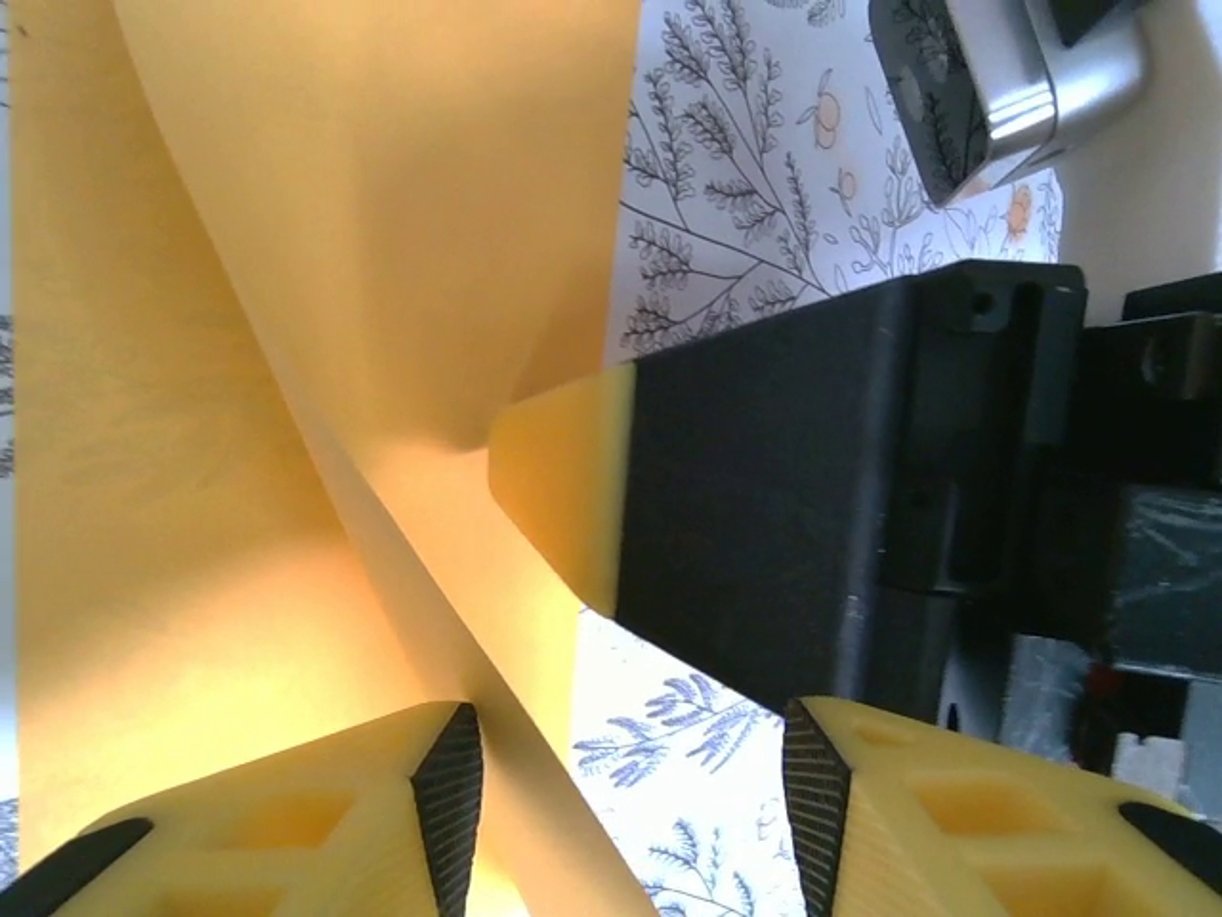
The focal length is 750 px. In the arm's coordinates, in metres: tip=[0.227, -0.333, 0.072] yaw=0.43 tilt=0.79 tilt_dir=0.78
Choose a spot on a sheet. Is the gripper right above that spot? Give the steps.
Sheet: pixel (342, 249)
Going straight down, the gripper lands at: (450, 627)
Offset right in the picture ≈ -0.008 m
Offset up in the picture ≈ 0.062 m
Picture right, in the arm's axes = (cos(yaw), sin(yaw)) = (cos(0.43), sin(0.43)) = (0.909, 0.417)
Picture up, in the arm's axes = (-sin(yaw), cos(yaw)) = (-0.417, 0.909)
Move = offset right × picture right + offset up × picture up = -0.008 × (0.909, 0.417) + 0.062 × (-0.417, 0.909) = (-0.033, 0.053) m
Goal = tip + move = (0.227, -0.333) + (-0.033, 0.053) = (0.194, -0.280) m
Length of the move = √((-0.033)² + 0.053²) = 0.062 m
Lined up (within 0.02 m)? 0.062 ≥ 0.02, so no
